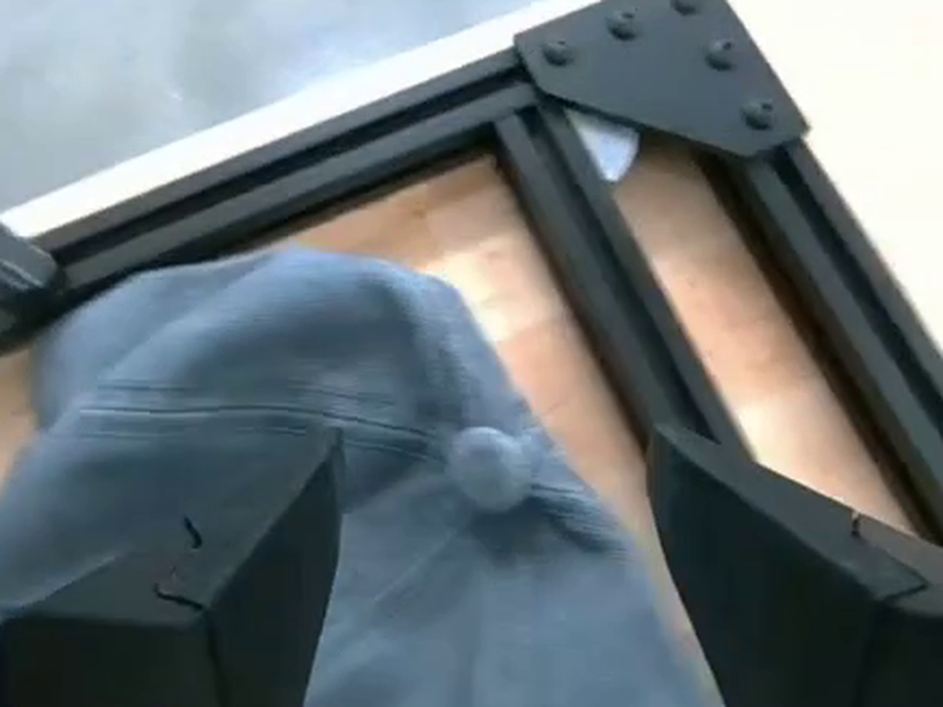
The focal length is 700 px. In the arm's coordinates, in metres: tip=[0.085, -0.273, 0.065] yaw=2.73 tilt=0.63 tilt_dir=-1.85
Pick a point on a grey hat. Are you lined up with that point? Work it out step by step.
Grey hat: pixel (497, 623)
Going straight down, the gripper lands at: (507, 469)
Error right in the image ≈ -0.002 m
Error up in the image ≈ -0.033 m
Image right, in the arm's axes = (cos(yaw), sin(yaw)) = (cos(2.73), sin(2.73)) = (-0.916, 0.400)
Image up, in the arm's axes = (-sin(yaw), cos(yaw)) = (-0.400, -0.916)
Move = error right * image right + error up * image up = -0.002 * (-0.916, 0.400) + (-0.033) * (-0.400, -0.916) = (0.015, 0.029) m
Goal = tip + move = (0.085, -0.273) + (0.015, 0.029) = (0.100, -0.244) m
Length of the move = sqrt(0.015^2 + 0.029^2) = 0.033 m
Lined up (within 0.02 m)? 0.033 >= 0.02, so no
